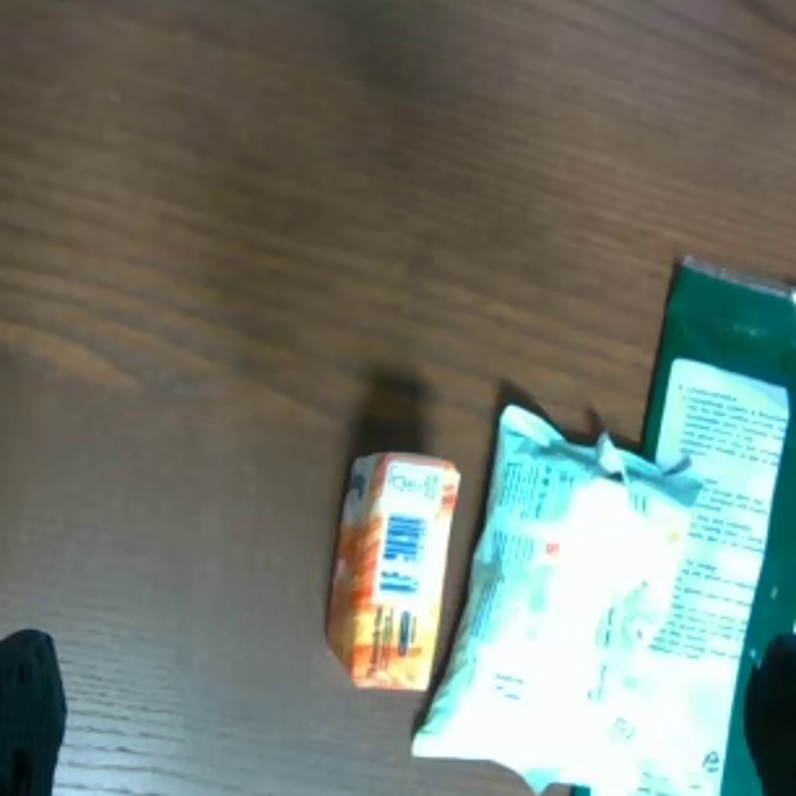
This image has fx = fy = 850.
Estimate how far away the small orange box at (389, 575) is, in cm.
26.7
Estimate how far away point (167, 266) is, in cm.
32.1
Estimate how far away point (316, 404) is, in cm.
32.6
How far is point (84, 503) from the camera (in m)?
0.305
